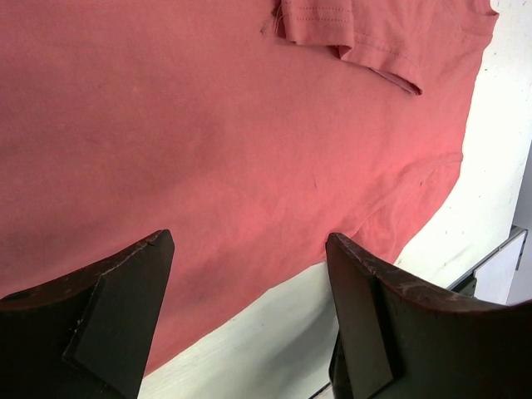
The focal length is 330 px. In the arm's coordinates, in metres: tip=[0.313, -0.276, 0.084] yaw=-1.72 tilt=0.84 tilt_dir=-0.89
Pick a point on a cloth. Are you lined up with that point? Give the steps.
Cloth: at (161, 114)
Going straight down, the gripper lands at: (189, 205)
Gap right in the image ≈ -0.013 m
Gap up in the image ≈ 0.054 m
Image right, in the arm's axes = (cos(yaw), sin(yaw)) = (cos(-1.72), sin(-1.72)) = (-0.149, -0.989)
Image up, in the arm's axes = (-sin(yaw), cos(yaw)) = (0.989, -0.149)
Move = gap right × image right + gap up × image up = -0.013 × (-0.149, -0.989) + 0.054 × (0.989, -0.149) = (0.055, 0.005) m
New position = tip + move = (0.313, -0.276) + (0.055, 0.005) = (0.368, -0.271) m
Length of the move = √(0.055² + 0.005²) = 0.055 m
Lined up (within 0.02 m)? 0.055 ≥ 0.02, so no
